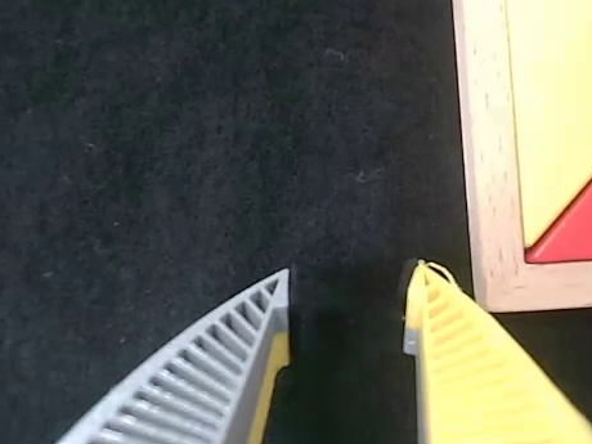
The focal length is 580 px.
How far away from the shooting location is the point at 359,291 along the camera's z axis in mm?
139

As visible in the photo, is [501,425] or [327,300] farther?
[327,300]

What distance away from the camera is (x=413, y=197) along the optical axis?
14.1 cm

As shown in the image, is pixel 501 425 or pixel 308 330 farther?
pixel 308 330

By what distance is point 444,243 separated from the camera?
0.457 ft

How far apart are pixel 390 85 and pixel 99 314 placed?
8.9cm

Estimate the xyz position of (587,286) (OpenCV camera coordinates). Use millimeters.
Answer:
(68, 15, 135)

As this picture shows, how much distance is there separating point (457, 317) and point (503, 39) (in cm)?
6.9

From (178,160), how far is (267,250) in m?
0.031

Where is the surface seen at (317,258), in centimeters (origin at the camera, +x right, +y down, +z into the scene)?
(0.5, 0.9, 14.0)

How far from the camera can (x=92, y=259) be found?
0.472 feet

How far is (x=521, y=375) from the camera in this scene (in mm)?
99

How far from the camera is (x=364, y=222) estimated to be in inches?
5.54

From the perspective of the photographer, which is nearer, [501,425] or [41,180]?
[501,425]

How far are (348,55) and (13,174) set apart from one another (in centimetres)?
8.6

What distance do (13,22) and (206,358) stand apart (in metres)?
0.102

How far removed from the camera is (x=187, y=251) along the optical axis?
143 millimetres

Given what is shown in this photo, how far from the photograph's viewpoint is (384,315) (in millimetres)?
138

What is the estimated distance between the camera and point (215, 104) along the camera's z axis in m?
0.144

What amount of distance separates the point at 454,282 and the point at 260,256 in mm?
47

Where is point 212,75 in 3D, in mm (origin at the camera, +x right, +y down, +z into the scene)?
(-21, -36, 145)
